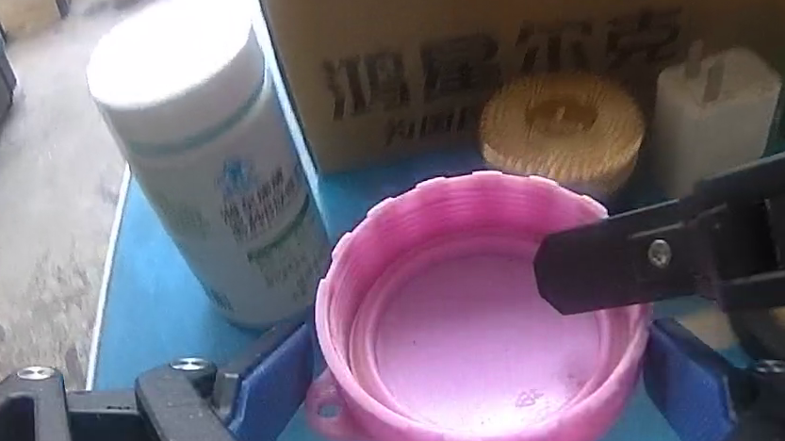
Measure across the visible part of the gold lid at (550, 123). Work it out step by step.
Actual size ≈ 5.6 cm
Edge pixels: (485, 106), (640, 146)
Size in the image = √((640 - 485)² + (146 - 106)²) = 160 px
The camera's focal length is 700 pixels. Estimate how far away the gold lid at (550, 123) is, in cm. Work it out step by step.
Depth = focal length × actual size / size in the image = 700 × 5.6 / 160 = 24.5 cm
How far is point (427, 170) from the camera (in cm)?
28.9
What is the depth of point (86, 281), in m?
0.863
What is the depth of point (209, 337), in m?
0.241
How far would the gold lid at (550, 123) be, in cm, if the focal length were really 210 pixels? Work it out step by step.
Depth = focal length × actual size / size in the image = 210 × 5.6 / 160 = 7.3 cm
